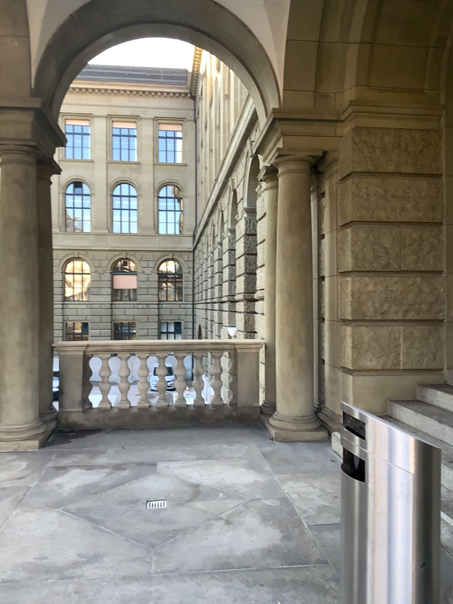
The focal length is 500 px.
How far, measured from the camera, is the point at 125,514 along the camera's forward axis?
3412 millimetres

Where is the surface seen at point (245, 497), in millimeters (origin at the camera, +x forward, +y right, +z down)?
(3689, 146, 1491)

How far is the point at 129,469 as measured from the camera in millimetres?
4328

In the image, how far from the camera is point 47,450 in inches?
193

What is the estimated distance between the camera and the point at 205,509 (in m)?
3.48

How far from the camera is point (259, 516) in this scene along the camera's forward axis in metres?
3.37

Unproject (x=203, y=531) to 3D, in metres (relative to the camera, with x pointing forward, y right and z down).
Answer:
(3.17, -0.14, 1.49)

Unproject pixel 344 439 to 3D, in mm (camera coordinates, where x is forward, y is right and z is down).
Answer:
(4141, 983, 1186)

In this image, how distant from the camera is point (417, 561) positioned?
1.83 metres

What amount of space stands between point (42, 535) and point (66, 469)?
49.3 inches

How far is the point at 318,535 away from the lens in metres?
3.10

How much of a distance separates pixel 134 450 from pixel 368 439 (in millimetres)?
3544

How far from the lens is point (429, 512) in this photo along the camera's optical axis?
5.92 ft

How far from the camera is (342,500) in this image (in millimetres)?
3605
